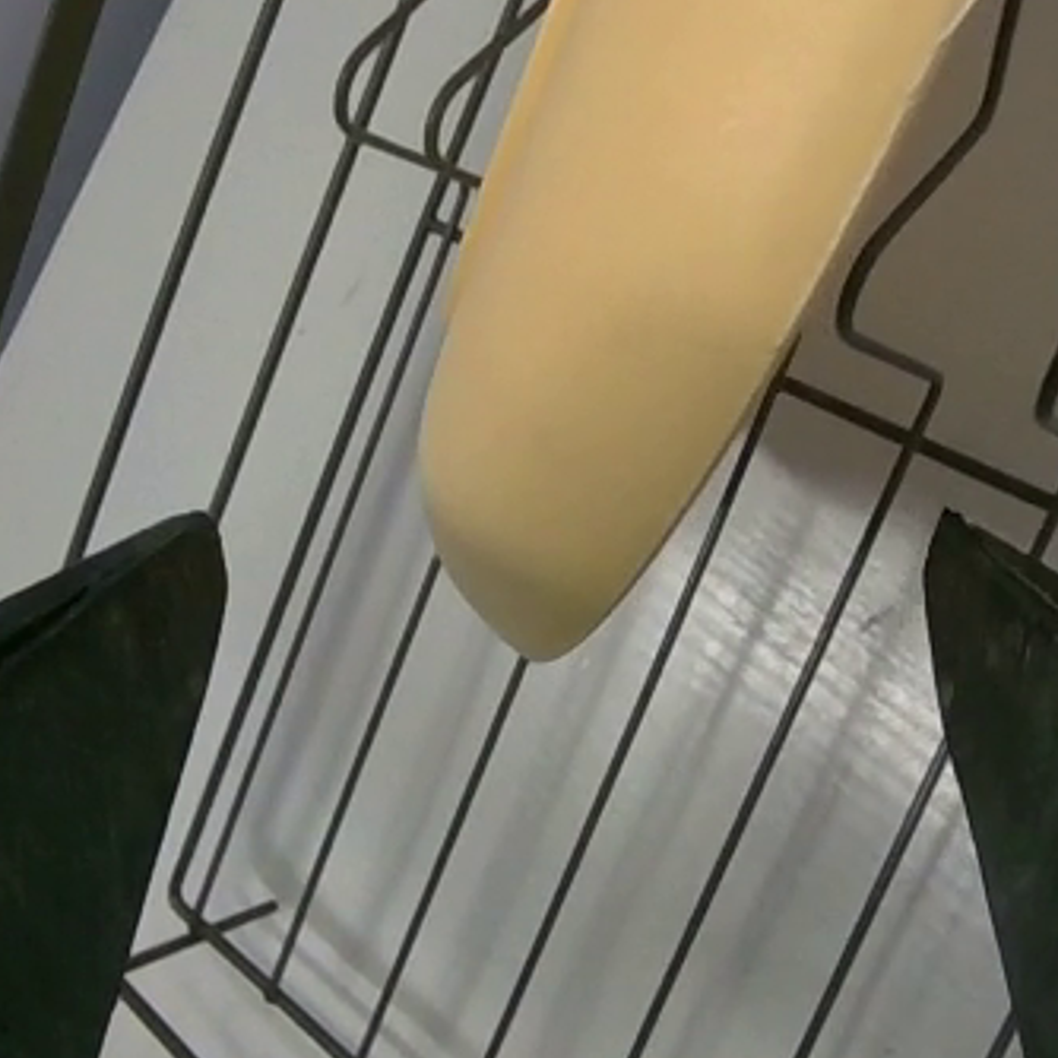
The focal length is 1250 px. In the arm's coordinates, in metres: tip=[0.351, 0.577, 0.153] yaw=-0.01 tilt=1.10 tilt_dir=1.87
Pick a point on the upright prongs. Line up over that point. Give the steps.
Upright prongs: pixel (951, 163)
Where the gripper would land: (566, 550)
Offset right in the image ~ 0.014 m
Offset up in the image ~ 0.081 m
Image right, in the arm's axes = (cos(yaw), sin(yaw)) = (cos(-0.01), sin(-0.01)) = (1.000, -0.010)
Image up, in the arm's axes = (-sin(yaw), cos(yaw)) = (0.010, 1.000)
Move = offset right * image right + offset up * image up = 0.014 * (1.000, -0.010) + 0.081 * (0.010, 1.000) = (0.015, 0.081) m
Target = tip + move = (0.351, 0.577) + (0.015, 0.081) = (0.366, 0.658) m
Distance to move = sqrt(0.015**2 + 0.081**2) = 0.082 m
Already lined up (within 0.02 m)? 0.082 >= 0.02, so no
